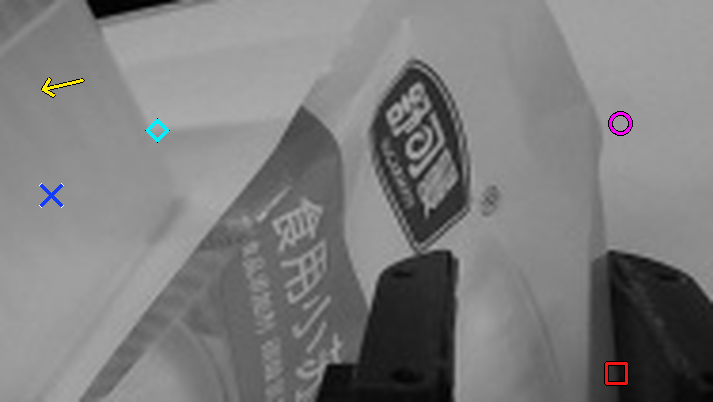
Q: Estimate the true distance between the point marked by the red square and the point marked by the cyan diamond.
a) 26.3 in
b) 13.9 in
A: b
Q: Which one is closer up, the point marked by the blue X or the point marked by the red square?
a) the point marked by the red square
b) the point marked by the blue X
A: a
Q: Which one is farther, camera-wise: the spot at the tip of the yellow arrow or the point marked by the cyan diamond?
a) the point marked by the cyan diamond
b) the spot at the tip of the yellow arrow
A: a
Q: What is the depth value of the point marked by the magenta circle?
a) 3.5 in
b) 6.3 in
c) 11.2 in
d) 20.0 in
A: c
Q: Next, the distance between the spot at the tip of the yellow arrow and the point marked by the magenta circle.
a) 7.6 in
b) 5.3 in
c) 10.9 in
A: a
